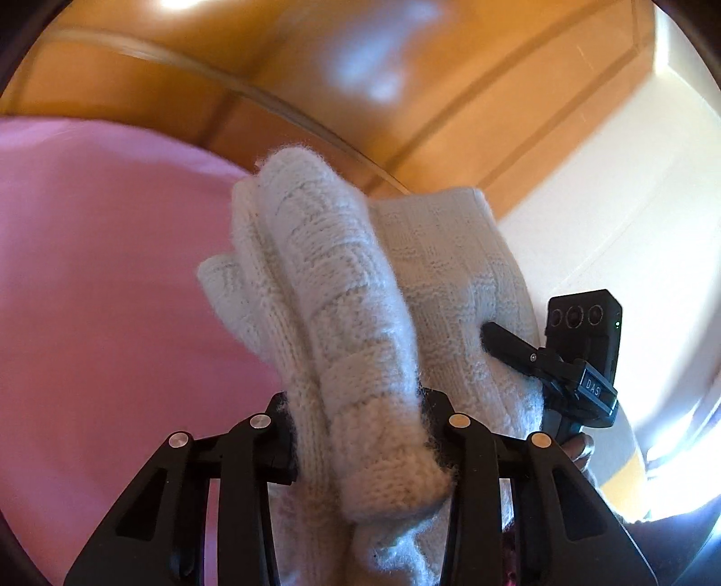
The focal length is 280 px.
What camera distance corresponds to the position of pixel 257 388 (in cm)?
20.9

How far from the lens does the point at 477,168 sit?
76.7 cm

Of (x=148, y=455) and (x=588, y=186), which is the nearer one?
(x=148, y=455)

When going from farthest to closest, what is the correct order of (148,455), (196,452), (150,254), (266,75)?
1. (266,75)
2. (150,254)
3. (148,455)
4. (196,452)

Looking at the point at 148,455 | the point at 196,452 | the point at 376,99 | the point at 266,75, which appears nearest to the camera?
the point at 196,452

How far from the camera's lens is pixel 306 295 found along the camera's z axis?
0.10 m

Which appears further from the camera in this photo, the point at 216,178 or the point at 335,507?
the point at 216,178

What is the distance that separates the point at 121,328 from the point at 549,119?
1200mm

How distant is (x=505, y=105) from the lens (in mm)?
560

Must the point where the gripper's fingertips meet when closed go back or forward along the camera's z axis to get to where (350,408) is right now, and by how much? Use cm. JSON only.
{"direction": "back", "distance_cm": 4.9}

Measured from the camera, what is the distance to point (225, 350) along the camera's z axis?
0.21 metres

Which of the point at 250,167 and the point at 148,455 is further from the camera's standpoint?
the point at 250,167

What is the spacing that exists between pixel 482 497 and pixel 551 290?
135.1 cm

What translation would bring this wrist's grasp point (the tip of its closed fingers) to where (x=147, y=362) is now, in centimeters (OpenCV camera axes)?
(-14.9, 0.8, 1.9)

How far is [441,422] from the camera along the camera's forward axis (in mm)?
84

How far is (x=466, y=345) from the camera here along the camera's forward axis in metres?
0.12

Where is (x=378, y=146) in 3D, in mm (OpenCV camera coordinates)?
(39, -343, 549)

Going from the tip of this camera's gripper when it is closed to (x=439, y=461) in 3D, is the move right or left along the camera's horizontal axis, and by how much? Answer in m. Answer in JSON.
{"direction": "right", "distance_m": 0.024}

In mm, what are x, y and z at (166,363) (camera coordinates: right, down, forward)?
(-140, 44, 161)

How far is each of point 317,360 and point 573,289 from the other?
1.40 meters

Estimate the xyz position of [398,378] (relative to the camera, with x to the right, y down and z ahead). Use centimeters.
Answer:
(1.2, 2.4, 8.4)

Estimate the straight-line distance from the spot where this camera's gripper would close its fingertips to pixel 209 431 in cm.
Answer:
12.0

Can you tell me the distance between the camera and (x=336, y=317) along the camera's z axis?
0.09 metres

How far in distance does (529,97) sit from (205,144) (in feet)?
2.85

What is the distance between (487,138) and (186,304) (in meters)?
0.85

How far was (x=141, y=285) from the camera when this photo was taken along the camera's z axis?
176 mm

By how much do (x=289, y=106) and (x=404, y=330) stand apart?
46.8cm
